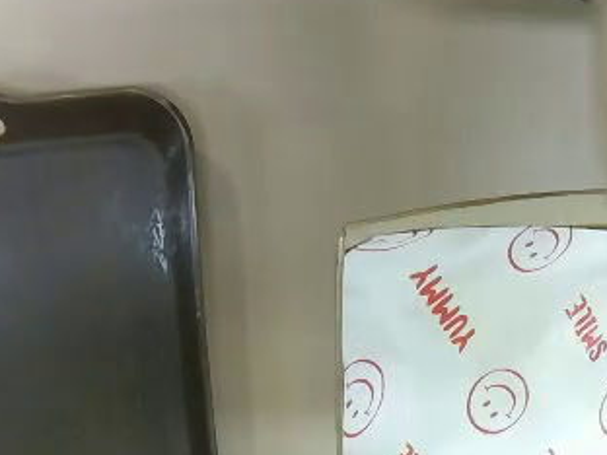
Depth to pixel x=417, y=0, please. Report lengths in millimeters.
343 millimeters
the depth at pixel x=2, y=230? Report lengths in millimeters.
355 millimeters
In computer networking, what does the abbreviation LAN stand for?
Local area network
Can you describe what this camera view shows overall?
Two containers with rims sit apart on a plain greyish-beige surface, both cut off by the edges of the picture. The one on the left is dark and looks empty, with a shiny patch near its right side. The one on the right has a light tan rim and holds white paper printed in red with smiley faces and words.
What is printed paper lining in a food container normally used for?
It is normally used to keep food from touching the container and to soak up or hold back grease.
Along the viewing direction, how far away is the box located at x=493, y=415? Report lengths in millimeters.
149 millimeters
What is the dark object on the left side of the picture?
A dark, shallow tray
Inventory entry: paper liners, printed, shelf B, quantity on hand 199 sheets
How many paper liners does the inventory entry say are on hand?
The entry says there are 199 sheets on hand.
What is the direct line distance between the box located at x=493, y=415 and pixel x=2, y=230? Report lengths in millimeters.
292 millimeters
